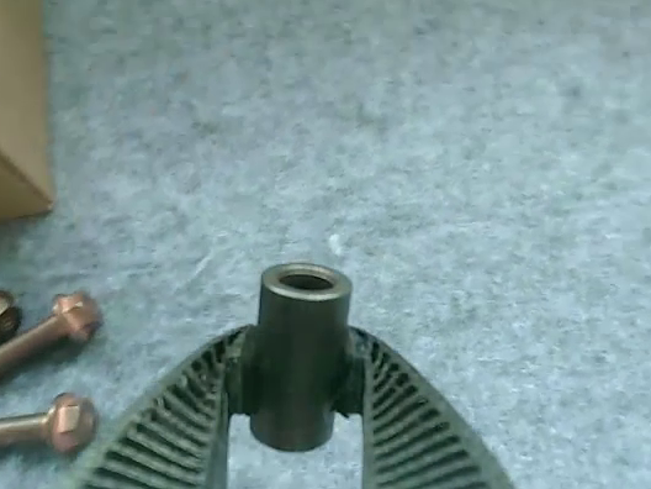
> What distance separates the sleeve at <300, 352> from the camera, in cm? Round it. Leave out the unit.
10
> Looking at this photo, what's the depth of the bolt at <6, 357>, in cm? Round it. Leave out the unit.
20
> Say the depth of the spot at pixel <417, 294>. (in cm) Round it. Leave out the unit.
22
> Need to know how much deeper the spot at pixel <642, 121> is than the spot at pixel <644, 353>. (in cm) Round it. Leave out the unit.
4
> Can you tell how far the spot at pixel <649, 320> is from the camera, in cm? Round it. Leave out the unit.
21
